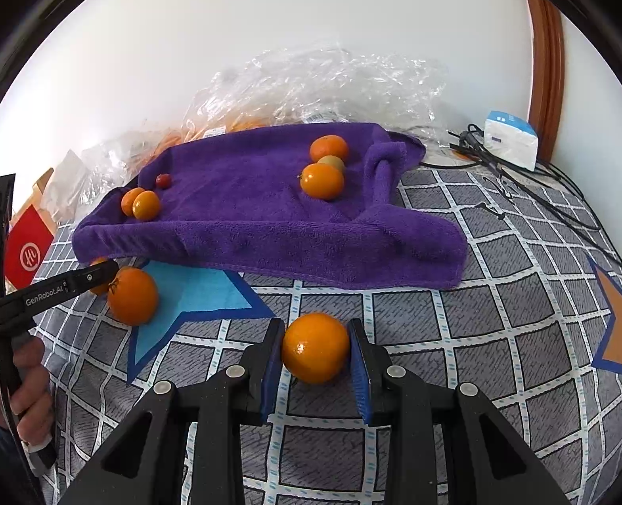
Estimate the camera's range to the spot at [414, 195].
Answer:
About 0.205 m
Give me the difference in range between the cherry tomato near [163, 180] and the grey checked cover near [489, 330], the first being farther.
Answer:
About 0.168 m
does the towel near [251, 223] sit further than 0.1 m away from the lens
Answer yes or no.
Answer:
Yes
Would you say the spot at [433, 335] is behind the spot at [245, 256], depth-wise, from the camera's view? Answer yes or no.
Answer:
No
Find the distance between the spot at [232, 62] and the camera.
Answer:
About 0.340 m
I want to know how far the spot at [523, 254] is from the camera.
Answer:
About 0.126 m
The spot at [390, 124] or the spot at [404, 149], which one's closer?
Answer:
The spot at [404, 149]
